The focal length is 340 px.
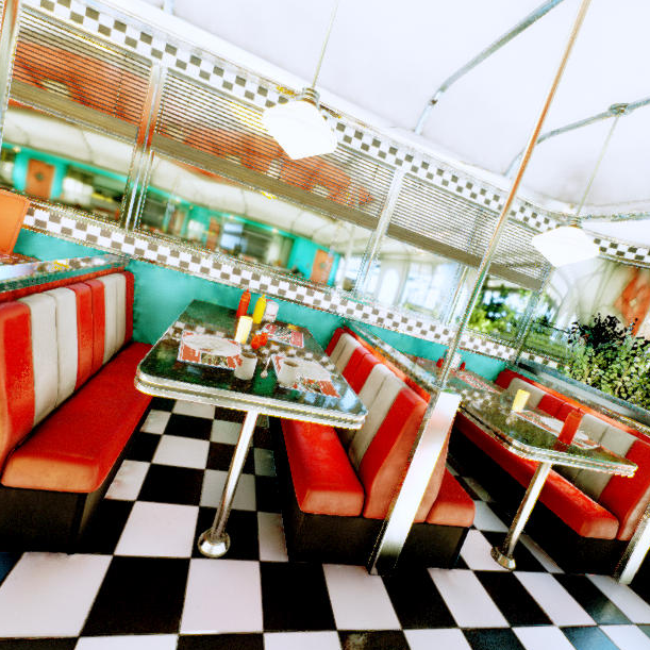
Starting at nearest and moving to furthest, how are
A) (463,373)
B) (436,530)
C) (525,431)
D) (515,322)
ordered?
(436,530), (525,431), (463,373), (515,322)

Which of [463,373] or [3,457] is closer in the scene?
[3,457]

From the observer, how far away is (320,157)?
2821mm

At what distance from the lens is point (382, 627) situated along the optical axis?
1.59 metres

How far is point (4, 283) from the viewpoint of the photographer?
1294 millimetres

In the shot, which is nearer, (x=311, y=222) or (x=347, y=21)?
(x=347, y=21)

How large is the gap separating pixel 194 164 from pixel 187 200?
11.0 inches

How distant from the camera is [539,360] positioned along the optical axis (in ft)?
12.6

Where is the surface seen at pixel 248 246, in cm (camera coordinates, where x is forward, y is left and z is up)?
(292, 65, 68)

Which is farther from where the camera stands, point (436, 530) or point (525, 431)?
point (525, 431)

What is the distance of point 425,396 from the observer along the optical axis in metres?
1.80

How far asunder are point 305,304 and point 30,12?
8.85ft

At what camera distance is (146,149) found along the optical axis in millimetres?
2564

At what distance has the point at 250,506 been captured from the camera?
6.79ft

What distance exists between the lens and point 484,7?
1856 millimetres

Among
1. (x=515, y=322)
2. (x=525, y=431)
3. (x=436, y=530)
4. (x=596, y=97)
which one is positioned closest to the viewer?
(x=436, y=530)

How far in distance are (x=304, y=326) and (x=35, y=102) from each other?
248 cm

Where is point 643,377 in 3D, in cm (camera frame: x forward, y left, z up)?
(293, -278, -45)

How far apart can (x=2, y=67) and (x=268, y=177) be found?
1.80 metres

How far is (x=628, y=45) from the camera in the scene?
180 cm

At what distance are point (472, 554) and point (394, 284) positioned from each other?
87.1 inches

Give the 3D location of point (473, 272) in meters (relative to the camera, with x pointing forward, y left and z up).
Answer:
(3.48, -1.54, 0.54)

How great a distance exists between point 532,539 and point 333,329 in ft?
7.55
